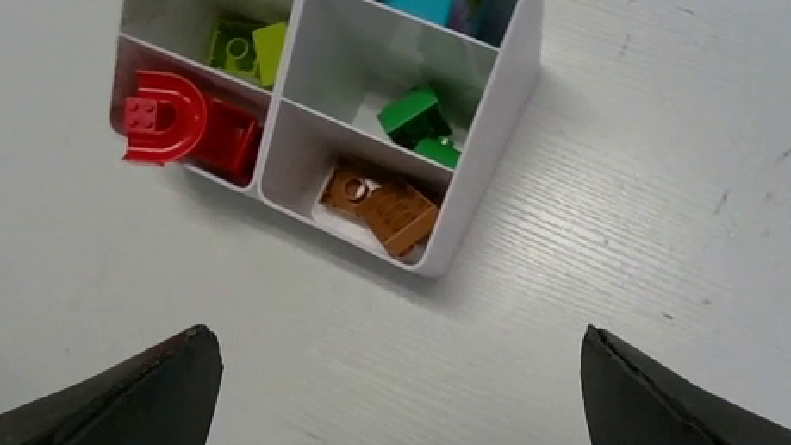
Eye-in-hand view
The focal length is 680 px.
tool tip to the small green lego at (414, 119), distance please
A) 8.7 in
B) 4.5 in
A

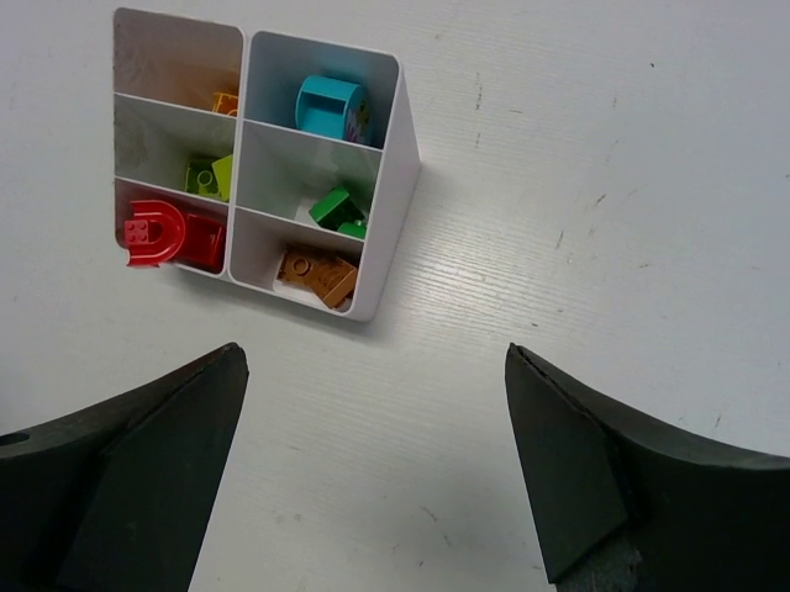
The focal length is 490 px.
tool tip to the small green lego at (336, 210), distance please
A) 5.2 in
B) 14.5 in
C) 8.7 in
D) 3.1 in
C

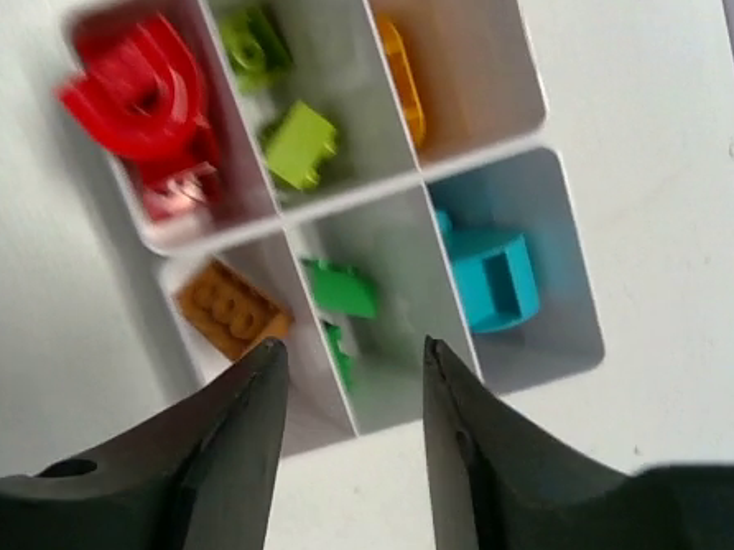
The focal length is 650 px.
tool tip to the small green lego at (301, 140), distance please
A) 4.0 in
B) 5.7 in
B

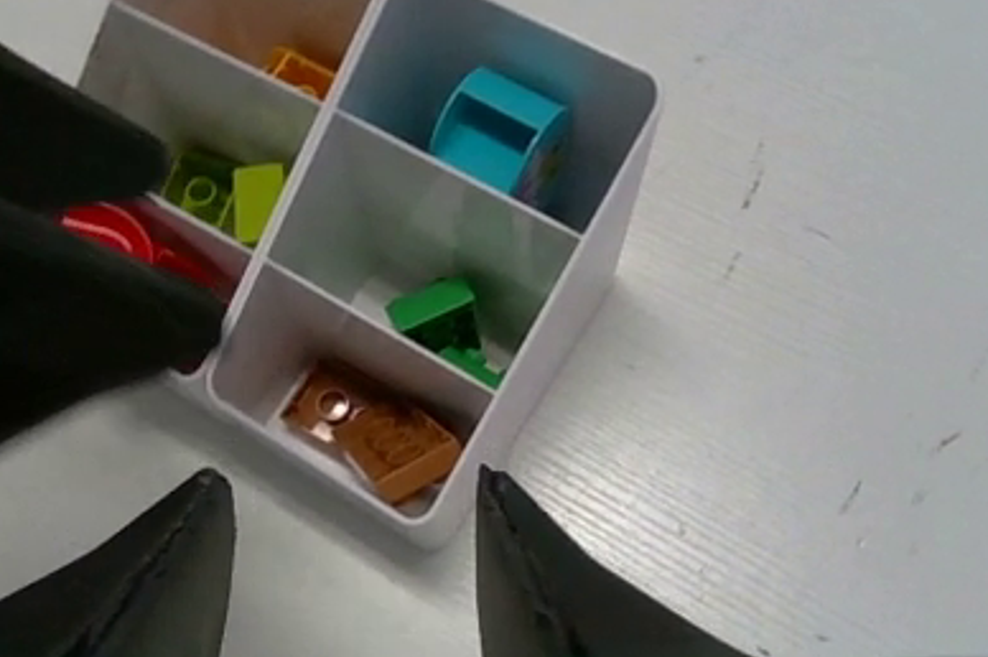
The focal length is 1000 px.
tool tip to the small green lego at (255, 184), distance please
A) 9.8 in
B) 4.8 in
A

